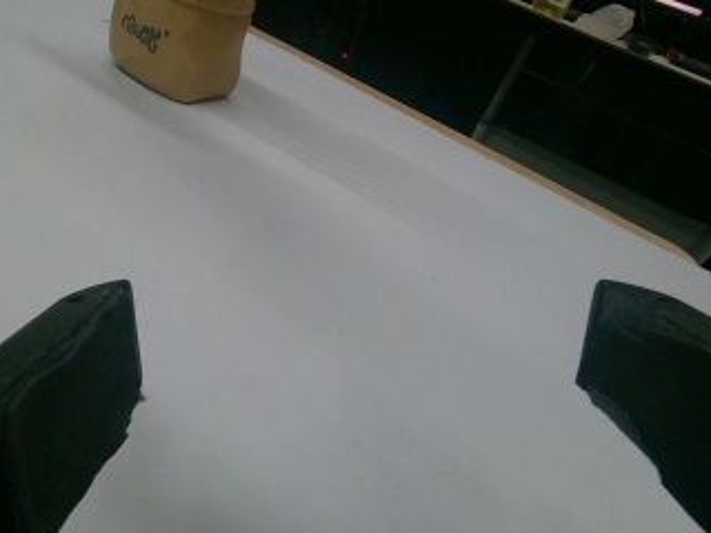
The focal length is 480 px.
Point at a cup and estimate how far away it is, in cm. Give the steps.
Location: (176, 43)
Opposite edges: (112, 52), (241, 52)
Apparent size = 241 − 112 = 129 px
Real size ≈ 8.2 cm
Depth = focal length × real size ÷ apparent size = 480 × 8.2 ÷ 129 = 30.5 cm
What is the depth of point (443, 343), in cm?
20.2
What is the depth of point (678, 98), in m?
0.912
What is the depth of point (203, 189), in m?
0.237
